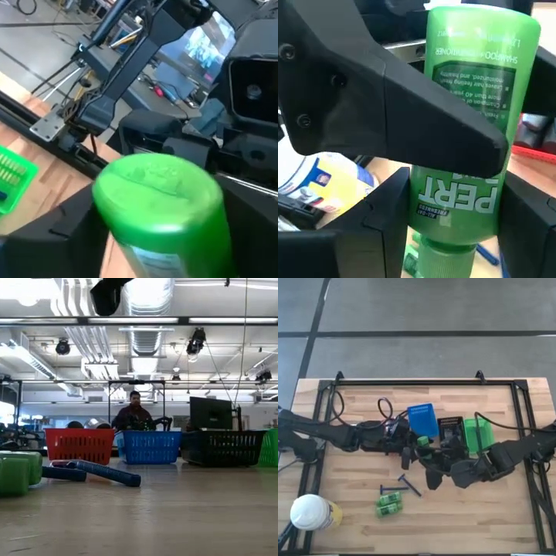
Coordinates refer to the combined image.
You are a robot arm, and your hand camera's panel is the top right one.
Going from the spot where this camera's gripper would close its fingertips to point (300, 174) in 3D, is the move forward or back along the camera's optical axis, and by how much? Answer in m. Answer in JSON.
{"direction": "forward", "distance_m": 0.301}

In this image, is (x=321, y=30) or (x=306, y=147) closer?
(x=321, y=30)

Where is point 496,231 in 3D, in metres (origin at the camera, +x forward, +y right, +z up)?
(0.089, 0.029, -0.033)

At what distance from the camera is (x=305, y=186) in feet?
1.381

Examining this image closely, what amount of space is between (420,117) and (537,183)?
13.81 inches

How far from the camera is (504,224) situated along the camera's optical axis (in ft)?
0.276

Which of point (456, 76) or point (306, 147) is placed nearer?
point (456, 76)

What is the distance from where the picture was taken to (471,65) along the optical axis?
0.072 m

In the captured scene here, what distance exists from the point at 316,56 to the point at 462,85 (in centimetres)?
4.5

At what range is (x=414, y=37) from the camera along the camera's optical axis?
12.8 cm

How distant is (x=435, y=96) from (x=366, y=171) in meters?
0.496

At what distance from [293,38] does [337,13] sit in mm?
15

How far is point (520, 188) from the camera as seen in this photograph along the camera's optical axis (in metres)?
0.079

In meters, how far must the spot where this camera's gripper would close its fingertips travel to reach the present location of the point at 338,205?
0.412

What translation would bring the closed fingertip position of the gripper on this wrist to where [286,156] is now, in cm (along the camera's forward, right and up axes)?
(29.8, -22.1, -0.9)

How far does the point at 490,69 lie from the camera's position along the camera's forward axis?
72 millimetres

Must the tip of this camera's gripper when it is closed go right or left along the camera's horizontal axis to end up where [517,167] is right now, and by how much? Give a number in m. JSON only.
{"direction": "right", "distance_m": 0.143}

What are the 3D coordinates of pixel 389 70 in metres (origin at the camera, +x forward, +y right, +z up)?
(0.068, -0.007, 0.018)

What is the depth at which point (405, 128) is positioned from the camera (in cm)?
7.0

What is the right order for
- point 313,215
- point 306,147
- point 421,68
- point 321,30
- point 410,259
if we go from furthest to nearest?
point 313,215, point 410,259, point 421,68, point 306,147, point 321,30

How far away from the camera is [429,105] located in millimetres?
61

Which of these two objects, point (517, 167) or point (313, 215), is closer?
point (517, 167)

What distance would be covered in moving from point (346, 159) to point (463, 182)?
44.5cm

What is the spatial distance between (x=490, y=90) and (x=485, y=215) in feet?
0.133

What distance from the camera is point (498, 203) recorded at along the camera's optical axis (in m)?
0.085

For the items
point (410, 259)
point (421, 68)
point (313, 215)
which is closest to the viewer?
point (421, 68)

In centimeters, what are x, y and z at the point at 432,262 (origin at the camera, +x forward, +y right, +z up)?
(8.8, 0.6, -4.4)
